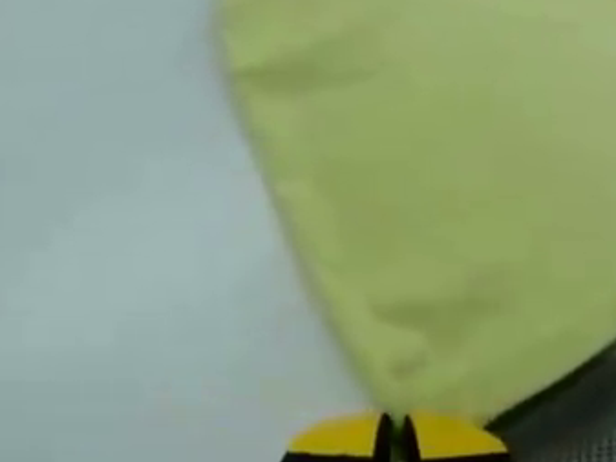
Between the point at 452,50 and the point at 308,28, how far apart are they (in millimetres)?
71

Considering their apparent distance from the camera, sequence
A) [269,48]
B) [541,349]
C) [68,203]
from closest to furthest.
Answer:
[541,349], [68,203], [269,48]

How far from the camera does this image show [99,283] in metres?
0.131

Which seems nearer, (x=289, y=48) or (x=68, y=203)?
(x=68, y=203)

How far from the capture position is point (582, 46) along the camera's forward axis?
17.6 cm

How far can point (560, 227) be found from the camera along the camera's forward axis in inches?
5.28

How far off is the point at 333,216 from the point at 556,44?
0.172 m

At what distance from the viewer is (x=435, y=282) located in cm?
12.7

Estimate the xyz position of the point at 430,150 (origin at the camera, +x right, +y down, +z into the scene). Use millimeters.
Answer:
(48, -32, 146)

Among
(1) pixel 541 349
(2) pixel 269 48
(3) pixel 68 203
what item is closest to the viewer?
(1) pixel 541 349

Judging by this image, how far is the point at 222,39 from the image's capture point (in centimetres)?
16.6

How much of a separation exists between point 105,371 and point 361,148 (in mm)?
128

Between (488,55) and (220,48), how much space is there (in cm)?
13.1

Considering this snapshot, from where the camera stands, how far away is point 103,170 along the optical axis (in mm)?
146

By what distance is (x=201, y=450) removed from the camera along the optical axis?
0.113 metres

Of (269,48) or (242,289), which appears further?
(269,48)

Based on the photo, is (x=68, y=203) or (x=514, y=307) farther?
(x=68, y=203)

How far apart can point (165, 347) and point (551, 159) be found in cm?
17.5

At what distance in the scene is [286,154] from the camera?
14.5cm

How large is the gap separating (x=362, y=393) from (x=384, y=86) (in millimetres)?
122

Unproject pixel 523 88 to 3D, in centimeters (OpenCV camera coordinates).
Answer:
(10.2, -7.2, 16.0)

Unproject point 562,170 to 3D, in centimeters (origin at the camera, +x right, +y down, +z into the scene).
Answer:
(11.2, -2.9, 14.5)

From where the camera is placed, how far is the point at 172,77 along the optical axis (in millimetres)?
161
